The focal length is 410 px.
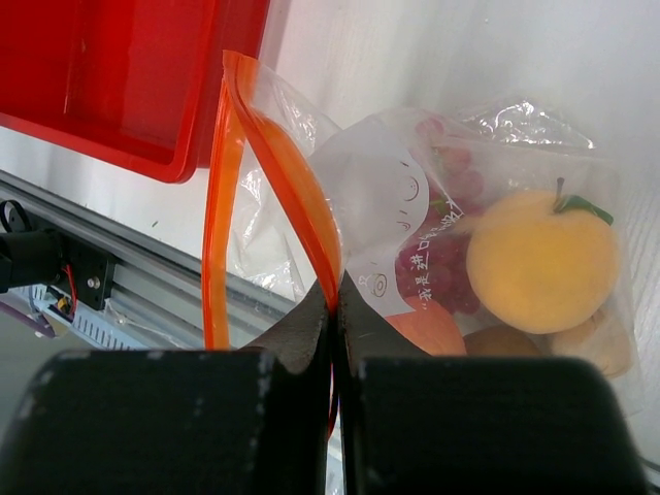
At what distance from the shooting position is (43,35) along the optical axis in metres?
0.430

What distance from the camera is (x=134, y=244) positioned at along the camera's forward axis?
447mm

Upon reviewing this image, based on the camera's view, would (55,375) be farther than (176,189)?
No

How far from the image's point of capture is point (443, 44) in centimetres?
29.4

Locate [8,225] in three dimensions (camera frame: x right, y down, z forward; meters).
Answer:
(-0.420, -0.032, 0.514)

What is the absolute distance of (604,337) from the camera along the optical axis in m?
0.260

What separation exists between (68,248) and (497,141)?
48.2cm

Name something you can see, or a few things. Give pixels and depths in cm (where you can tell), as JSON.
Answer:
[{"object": "brown kiwi", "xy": [505, 345], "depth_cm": 27.5}, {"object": "thin orange-red zipper strip", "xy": [304, 191]}]

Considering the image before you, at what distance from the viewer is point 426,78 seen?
0.301 m

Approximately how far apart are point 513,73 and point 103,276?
0.451 meters

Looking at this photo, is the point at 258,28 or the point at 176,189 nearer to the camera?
the point at 258,28

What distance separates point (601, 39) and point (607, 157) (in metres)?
0.075

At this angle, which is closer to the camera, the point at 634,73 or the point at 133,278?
the point at 634,73

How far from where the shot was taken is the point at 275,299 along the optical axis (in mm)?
368

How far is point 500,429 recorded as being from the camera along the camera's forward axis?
37 mm

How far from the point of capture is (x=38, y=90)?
43.9 centimetres

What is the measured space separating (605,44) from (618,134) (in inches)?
2.27

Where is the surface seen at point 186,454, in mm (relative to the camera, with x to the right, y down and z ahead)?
(-13, 18, 36)
